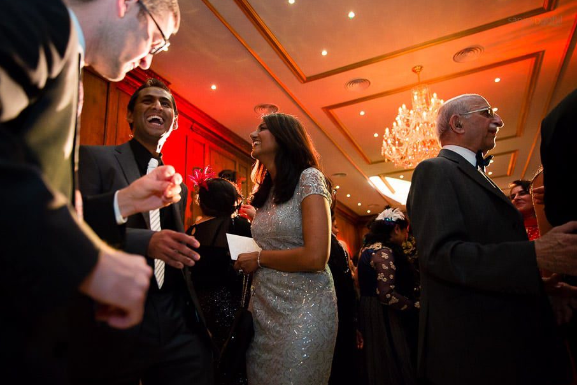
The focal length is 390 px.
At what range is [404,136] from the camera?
6184 millimetres

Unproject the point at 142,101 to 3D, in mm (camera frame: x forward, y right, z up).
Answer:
(1959, -740, 462)

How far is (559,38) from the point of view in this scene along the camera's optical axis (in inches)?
203

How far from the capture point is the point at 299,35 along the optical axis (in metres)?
4.77

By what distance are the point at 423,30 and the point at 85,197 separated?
4787 mm

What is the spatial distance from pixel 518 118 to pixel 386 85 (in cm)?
310

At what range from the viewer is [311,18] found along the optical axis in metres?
4.50

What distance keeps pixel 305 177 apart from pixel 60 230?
1.41m

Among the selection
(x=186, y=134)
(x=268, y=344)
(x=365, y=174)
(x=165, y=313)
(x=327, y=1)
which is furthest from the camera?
(x=365, y=174)

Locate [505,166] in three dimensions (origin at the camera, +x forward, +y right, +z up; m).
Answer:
(9.89, 5.45, 0.66)

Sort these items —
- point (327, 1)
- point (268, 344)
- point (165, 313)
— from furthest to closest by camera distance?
1. point (327, 1)
2. point (268, 344)
3. point (165, 313)

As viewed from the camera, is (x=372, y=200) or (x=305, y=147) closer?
(x=305, y=147)

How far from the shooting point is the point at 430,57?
5.40 metres

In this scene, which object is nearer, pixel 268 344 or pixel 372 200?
pixel 268 344

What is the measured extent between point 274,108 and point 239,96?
0.74 meters

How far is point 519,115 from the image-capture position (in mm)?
7278

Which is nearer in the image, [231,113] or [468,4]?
[468,4]

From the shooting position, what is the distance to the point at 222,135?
7.17 meters

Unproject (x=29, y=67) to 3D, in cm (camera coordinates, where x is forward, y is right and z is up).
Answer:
(55, -37, 18)

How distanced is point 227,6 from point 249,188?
421cm

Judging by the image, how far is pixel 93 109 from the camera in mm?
4546

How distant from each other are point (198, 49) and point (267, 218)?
12.3 ft

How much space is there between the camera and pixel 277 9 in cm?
431
